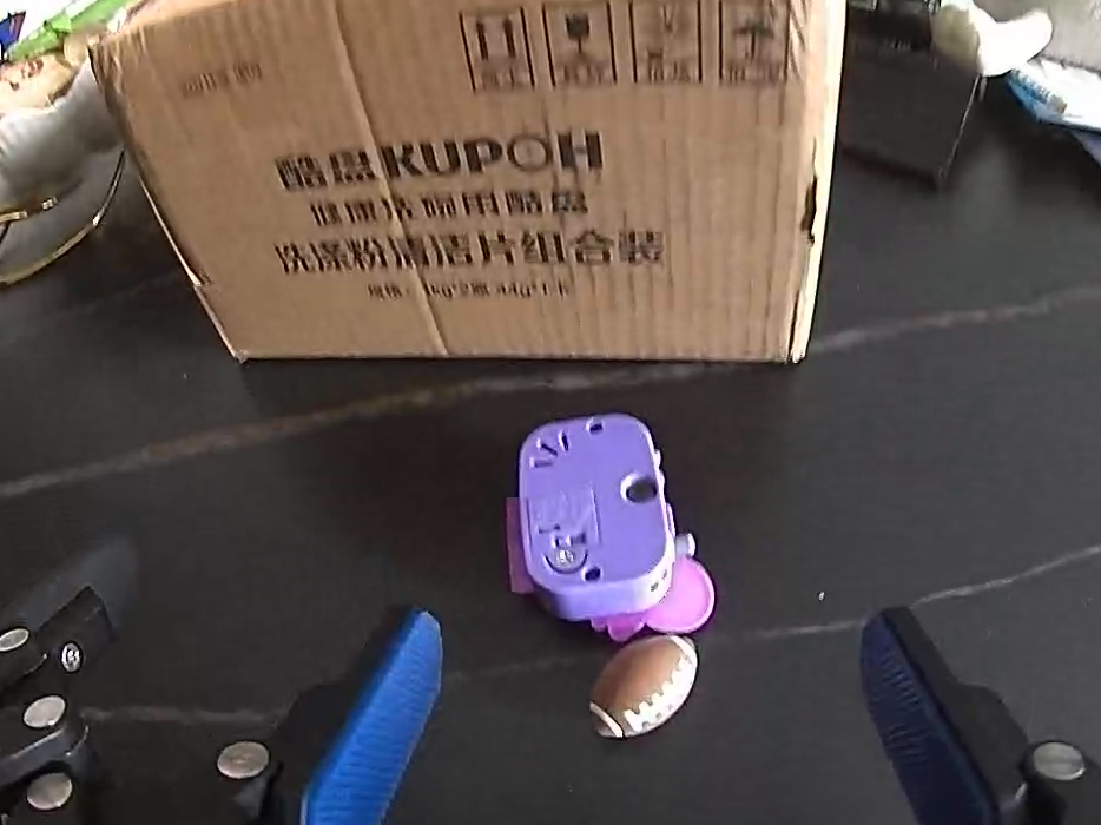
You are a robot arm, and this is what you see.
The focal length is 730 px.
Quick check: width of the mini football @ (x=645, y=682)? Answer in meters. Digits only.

0.027

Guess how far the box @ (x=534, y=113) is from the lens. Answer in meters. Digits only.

0.184

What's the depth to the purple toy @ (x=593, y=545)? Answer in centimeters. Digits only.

18.4

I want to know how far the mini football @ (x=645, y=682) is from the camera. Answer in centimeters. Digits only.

16.8

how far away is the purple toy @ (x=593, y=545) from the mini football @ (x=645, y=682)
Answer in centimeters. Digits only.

3.8

